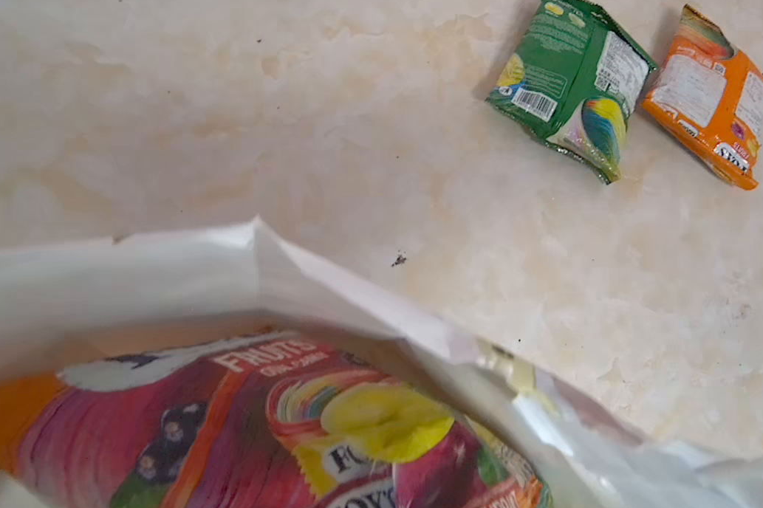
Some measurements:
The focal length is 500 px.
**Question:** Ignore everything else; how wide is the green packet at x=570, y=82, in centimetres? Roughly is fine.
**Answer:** About 12 cm, judging by the image.

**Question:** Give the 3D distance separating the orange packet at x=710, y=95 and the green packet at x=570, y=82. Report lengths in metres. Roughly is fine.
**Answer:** Somewhere around 0.16 m.

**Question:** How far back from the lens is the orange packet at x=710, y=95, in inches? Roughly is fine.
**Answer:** Estimated at 19 in.

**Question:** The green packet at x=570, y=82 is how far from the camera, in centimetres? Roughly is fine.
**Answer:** Estimated at 43 cm.

